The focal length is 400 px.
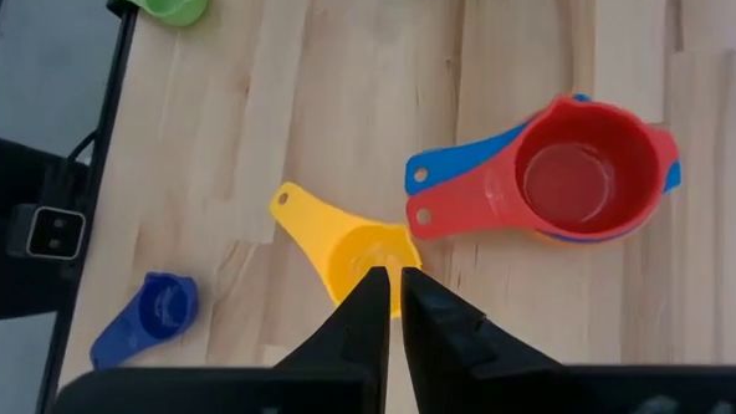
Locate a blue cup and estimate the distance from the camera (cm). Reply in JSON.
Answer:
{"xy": [465, 163], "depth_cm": 24.1}

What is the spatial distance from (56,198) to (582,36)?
45.4 centimetres

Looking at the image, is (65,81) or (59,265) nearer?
(59,265)

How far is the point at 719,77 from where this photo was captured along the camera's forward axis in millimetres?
269

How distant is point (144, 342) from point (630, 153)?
36.4cm

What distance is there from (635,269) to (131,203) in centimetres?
41.0

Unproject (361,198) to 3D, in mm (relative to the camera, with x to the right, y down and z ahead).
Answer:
(-6, -7, 315)

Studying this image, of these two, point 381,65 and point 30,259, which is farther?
point 30,259

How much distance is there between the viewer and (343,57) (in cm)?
34.3

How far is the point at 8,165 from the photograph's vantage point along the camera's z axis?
35.4 cm

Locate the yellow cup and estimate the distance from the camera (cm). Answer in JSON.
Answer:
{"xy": [366, 256], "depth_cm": 29.5}

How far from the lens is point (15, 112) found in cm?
156.2

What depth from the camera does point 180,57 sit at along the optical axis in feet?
1.276

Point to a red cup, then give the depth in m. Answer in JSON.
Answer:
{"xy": [583, 174], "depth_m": 0.264}

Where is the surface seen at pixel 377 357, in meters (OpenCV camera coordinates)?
(0.001, 0.024, 0.064)

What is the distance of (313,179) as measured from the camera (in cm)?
32.8

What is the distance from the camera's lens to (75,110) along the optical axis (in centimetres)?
146.9

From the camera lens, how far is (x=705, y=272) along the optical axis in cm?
25.0

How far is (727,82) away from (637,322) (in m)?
0.168
